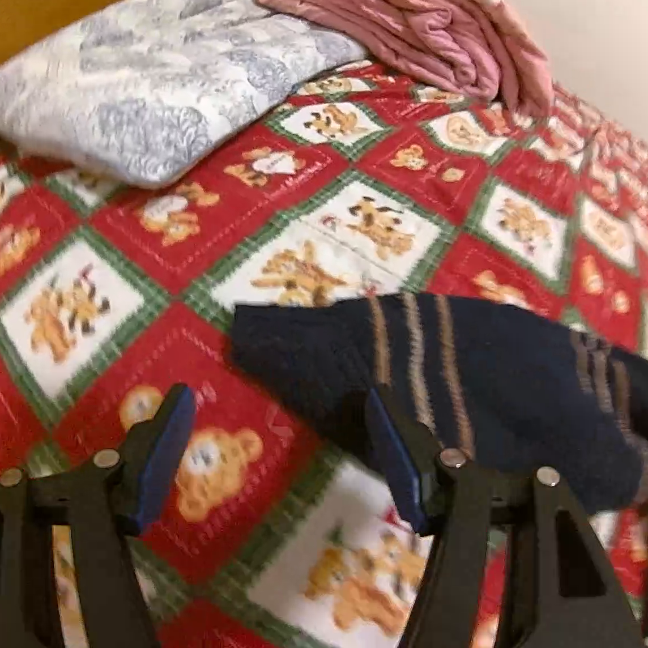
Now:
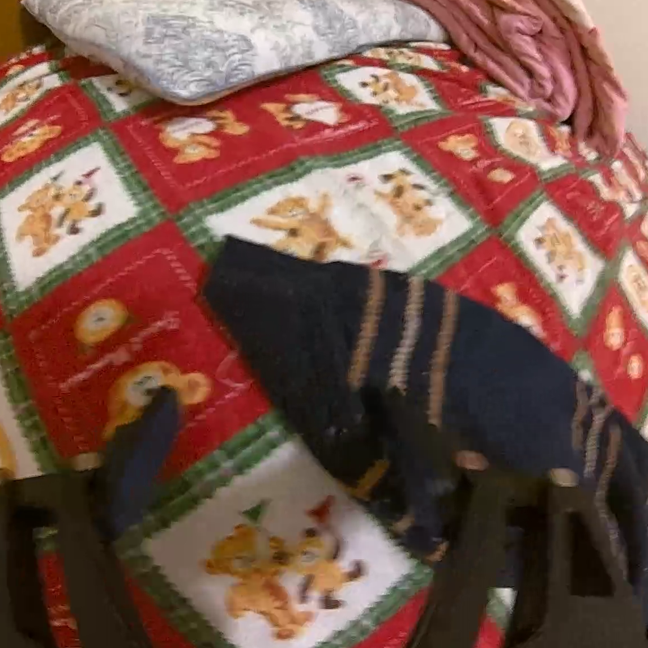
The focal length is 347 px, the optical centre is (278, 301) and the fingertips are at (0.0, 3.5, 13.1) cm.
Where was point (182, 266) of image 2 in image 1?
[203, 342]
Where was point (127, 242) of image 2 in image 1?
[145, 331]
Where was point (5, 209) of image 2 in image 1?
[11, 322]
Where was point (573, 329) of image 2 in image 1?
[556, 291]
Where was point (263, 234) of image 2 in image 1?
[265, 293]
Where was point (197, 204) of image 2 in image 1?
[198, 279]
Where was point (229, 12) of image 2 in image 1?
[172, 86]
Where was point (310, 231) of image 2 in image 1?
[306, 279]
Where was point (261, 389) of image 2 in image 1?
[308, 429]
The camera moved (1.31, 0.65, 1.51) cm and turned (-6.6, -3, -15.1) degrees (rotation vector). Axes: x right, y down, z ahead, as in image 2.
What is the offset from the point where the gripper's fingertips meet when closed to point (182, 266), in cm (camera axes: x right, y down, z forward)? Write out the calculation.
Match in image 1: (203, 342)
Lens distortion: small
Corrected for the turn = (203, 342) rotated by (6.6, 3, 15.1) degrees = (219, 284)
Shift in x = 219 − 182 = 37 px
Pixels from centre = 219 − 278 = -59 px
Depth = (focal length × move right − pixels from centre × move ahead) / shift = (347 × 1.31 − (-59) × 1.51) / 37 = (454.57 − (-89.09)) / 37 = 543.66 / 37 = 14.7 cm
Right of the camera = (x − centre x) × depth / focal length = (182 − 278) × 14.7 / 347 = -4.1 cm
Down from the camera = (y − centre y) × depth / focal length = (266 − 301) × 14.7 / 347 = -1.5 cm
Offset = (right, down, depth) − fingertips = (-4.1, -1.5, 14.7) − (0.0, 3.5, 13.1) = (-4.1, -5.0, 1.6) cm
Would closing now pinch that exact spot? no
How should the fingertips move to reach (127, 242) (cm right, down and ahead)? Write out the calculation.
Match in image 1: (145, 331)
Lens distortion: too large to triangulate
Estimated depth ≈ 14.3 cm
Right of the camera ≈ -6.7 cm
Down from the camera ≈ -2.6 cm
Offset = (right, down, depth) − fingertips = (-6.7, -2.6, 14.3) − (0.0, 3.5, 13.1) = (-6.7, -6.1, 1.2) cm
Would closing now pinch that exact spot? no
